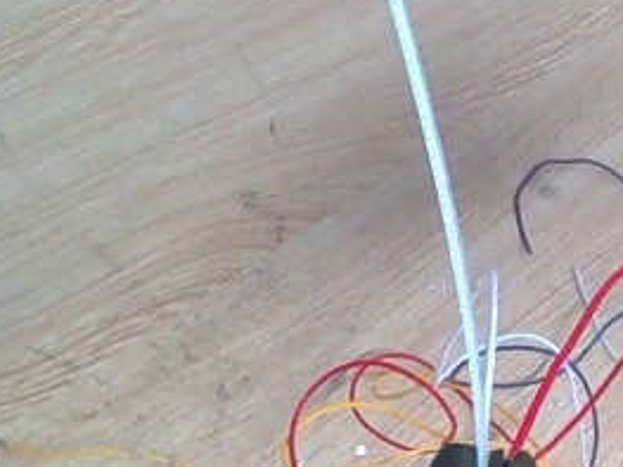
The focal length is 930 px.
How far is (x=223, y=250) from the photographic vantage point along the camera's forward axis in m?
0.418

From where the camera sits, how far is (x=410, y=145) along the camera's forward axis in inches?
19.08

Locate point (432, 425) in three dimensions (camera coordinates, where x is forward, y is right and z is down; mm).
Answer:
(402, 53, 84)

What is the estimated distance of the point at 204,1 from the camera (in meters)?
0.490

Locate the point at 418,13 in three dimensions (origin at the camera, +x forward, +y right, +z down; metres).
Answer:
(0.537, 0.061, -0.122)

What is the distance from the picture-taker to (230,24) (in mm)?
486

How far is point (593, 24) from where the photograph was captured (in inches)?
23.08

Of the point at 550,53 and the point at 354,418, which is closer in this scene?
the point at 354,418

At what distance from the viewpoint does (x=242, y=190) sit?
43.7 cm

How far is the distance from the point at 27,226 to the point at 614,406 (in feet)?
0.908

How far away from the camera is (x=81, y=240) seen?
40.0 centimetres

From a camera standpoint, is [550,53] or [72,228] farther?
[550,53]

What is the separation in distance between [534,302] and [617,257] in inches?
2.67

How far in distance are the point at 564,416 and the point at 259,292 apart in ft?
0.507

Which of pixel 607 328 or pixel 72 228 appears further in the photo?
pixel 607 328

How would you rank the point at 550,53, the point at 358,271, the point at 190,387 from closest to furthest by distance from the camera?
the point at 190,387
the point at 358,271
the point at 550,53

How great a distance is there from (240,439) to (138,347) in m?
0.054

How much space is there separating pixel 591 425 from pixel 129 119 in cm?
25.4

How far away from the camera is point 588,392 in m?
0.437

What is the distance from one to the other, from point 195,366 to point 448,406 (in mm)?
113

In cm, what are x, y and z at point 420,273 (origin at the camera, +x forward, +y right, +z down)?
(44.3, 5.2, 1.9)

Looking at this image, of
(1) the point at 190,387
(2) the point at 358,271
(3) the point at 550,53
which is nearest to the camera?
(1) the point at 190,387

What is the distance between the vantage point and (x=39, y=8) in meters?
0.455
